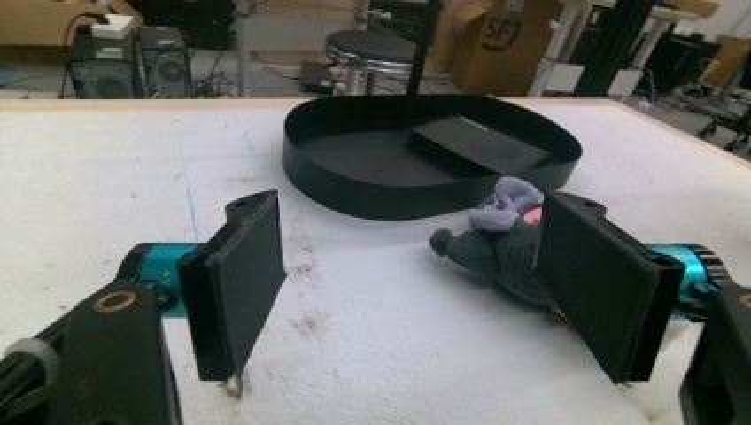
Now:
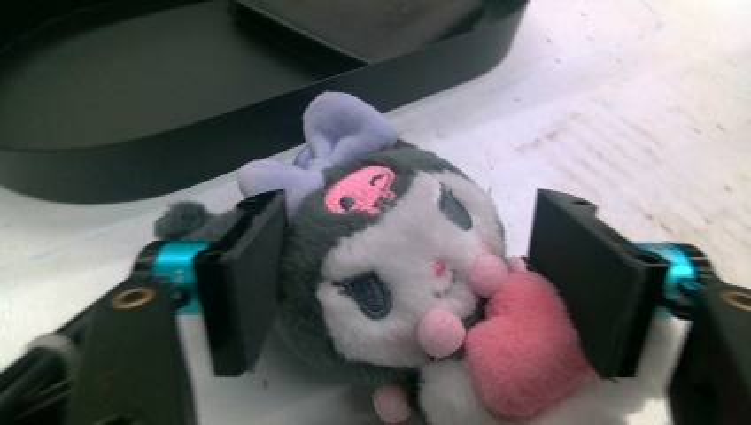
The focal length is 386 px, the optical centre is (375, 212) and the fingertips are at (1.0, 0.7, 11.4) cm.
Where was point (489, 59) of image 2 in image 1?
[559, 182]
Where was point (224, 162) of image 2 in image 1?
[431, 210]
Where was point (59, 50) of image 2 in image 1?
[317, 143]
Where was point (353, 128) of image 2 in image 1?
[522, 192]
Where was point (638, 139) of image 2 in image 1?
[651, 234]
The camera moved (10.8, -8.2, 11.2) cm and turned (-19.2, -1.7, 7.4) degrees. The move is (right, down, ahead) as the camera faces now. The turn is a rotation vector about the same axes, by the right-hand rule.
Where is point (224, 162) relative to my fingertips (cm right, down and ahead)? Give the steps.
In image 1: (431, 210)
Lens distortion: small
Without the rotation = (431, 210) rotated by (19.2, 1.7, -7.4) degrees = (437, 67)
Shift in x = 437 - 224 = 213 px
Pixels from centre = 437 - 375 = 62 px
Depth = (focal length * move right - pixels from centre * move ahead) / shift = (386 * 10.8 - 62 * 11.2) / 213 = (4168.8 - 694.4) / 213 = 3474.4 / 213 = 16.3 cm
Right of the camera = (x - centre x) * depth / focal length = (224 - 375) * 16.3 / 386 = -6.4 cm
Down from the camera = (y - centre y) * depth / focal length = (162 - 212) * 16.3 / 386 = -2.1 cm
From the fingertips = (right, down, depth) - fingertips = (-6.4, -2.1, 16.3) - (1.0, 0.7, 11.4) = (-7.4, -2.8, 4.9) cm
If I closed now, would that point be between the fingertips? no
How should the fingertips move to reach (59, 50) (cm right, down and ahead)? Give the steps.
In image 1: (317, 143)
Lens distortion: small
Without the rotation = (317, 143) rotated by (19.2, 1.7, -7.4) degrees = (304, 5)
Shift in x = 304 - 59 = 245 px
Pixels from centre = 304 - 375 = -71 px
Depth = (focal length * move right - pixels from centre * move ahead) / shift = (386 * 10.8 - (-71) * 11.2) / 245 = (4168.8 - (-795.2)) / 245 = 4964 / 245 = 20.3 cm
Right of the camera ~ -16.9 cm
Down from the camera ~ -8.6 cm
From the fingertips = (right, down, depth) - fingertips = (-16.9, -8.6, 20.3) - (1.0, 0.7, 11.4) = (-17.9, -9.3, 8.9) cm
If I closed now, would that point be between the fingertips? no
